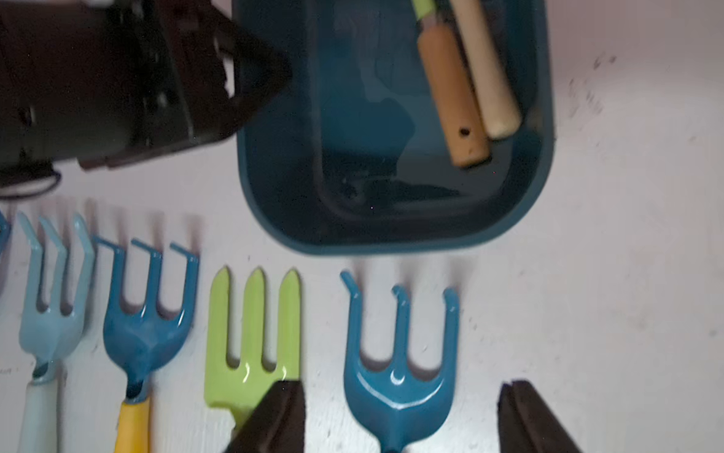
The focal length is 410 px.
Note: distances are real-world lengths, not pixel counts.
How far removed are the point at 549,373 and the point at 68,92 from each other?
271mm

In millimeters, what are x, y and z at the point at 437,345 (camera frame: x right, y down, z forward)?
(50, 70, 271)

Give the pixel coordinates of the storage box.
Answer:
(539,58)

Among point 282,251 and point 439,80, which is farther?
point 282,251

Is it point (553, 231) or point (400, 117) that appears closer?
point (553, 231)

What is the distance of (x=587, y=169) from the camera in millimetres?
237

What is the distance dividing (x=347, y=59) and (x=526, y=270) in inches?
7.00

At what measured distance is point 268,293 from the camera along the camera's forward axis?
0.308m

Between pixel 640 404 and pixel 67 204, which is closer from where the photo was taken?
pixel 640 404

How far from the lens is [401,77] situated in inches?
10.63

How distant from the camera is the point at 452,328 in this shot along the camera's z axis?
0.263m

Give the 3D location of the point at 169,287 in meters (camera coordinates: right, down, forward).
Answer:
(-0.139, 0.039, 0.333)

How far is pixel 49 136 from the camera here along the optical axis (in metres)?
0.161

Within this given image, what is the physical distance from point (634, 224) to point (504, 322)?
0.314 feet

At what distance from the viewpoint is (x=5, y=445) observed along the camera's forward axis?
0.385 m

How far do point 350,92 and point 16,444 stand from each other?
36.7 centimetres

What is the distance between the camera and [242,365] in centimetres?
31.1

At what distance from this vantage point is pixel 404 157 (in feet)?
0.893
